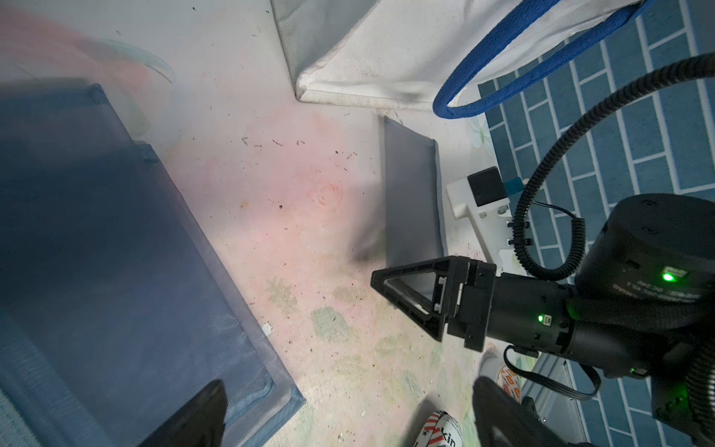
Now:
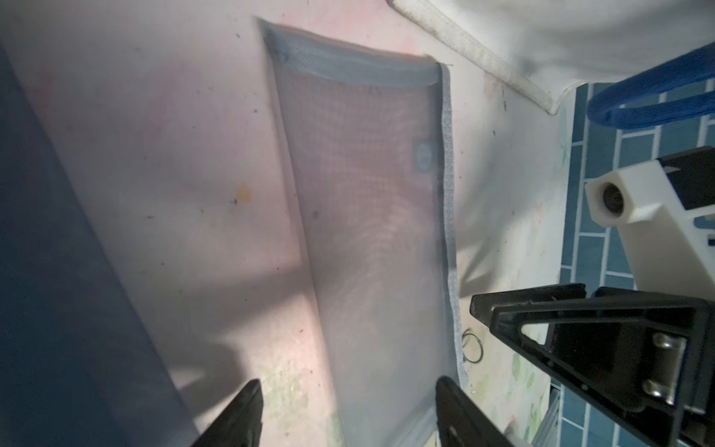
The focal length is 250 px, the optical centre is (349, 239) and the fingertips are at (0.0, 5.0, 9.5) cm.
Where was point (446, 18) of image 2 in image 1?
[336, 93]
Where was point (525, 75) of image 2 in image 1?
[412, 99]
